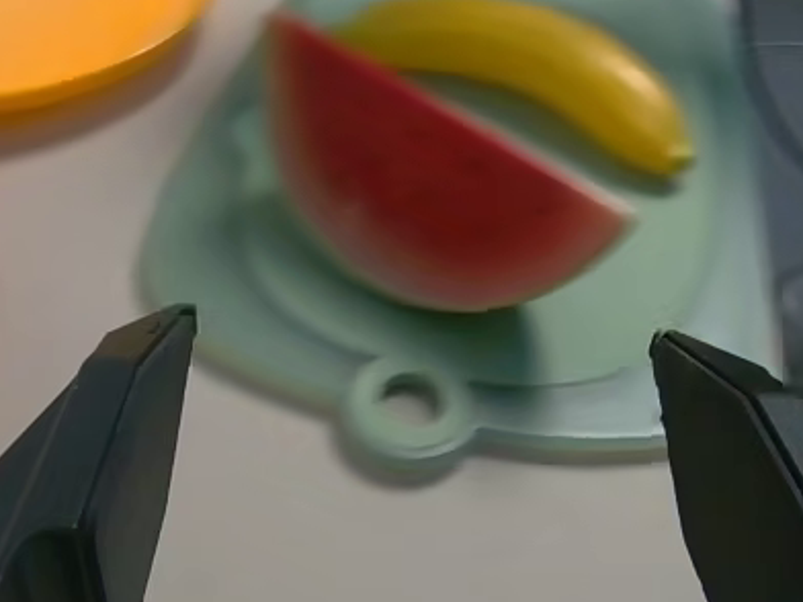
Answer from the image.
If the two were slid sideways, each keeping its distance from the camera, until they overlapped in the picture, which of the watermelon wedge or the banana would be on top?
the watermelon wedge

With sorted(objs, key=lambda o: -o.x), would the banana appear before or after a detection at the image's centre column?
before

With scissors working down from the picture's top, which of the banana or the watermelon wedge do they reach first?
the banana

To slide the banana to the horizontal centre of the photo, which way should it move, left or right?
left

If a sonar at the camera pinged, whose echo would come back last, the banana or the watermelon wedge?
the banana

